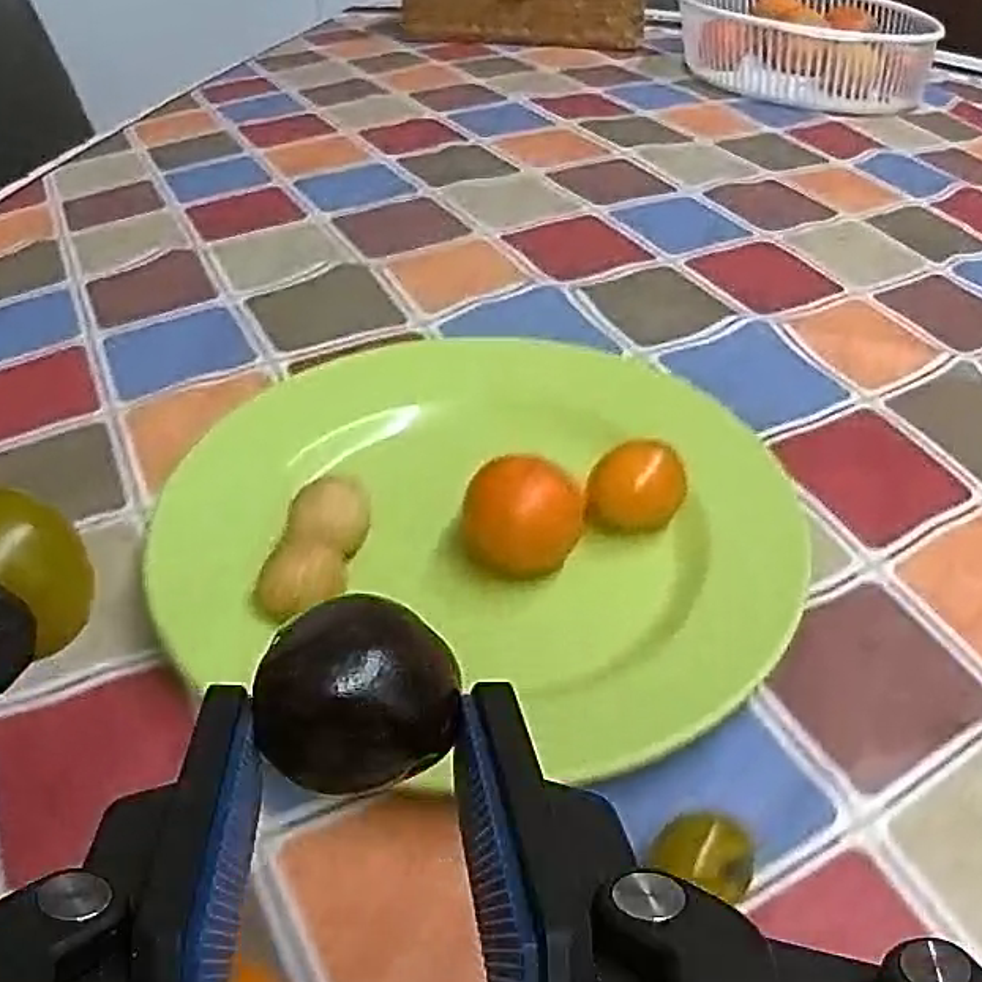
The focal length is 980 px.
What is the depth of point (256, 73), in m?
0.903
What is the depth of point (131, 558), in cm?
34.2
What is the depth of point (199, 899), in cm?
7.8
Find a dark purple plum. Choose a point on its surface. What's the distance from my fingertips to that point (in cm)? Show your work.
Where the fingertips would meet: pixel (365, 718), depth ≈ 12.9 cm
Dark purple plum: pixel (356, 693), depth ≈ 11.0 cm
Forward = object depth - fingertip depth = 11.0 - 12.9 = -1.9 cm
Right of the fingertips ≈ -0.1 cm
Down from the fingertips ≈ -0.8 cm
Straight-line distance = √(forward² + right² + down²) = √((-1.9)² + (-0.1)² + (-0.8)²) = 2.1 cm
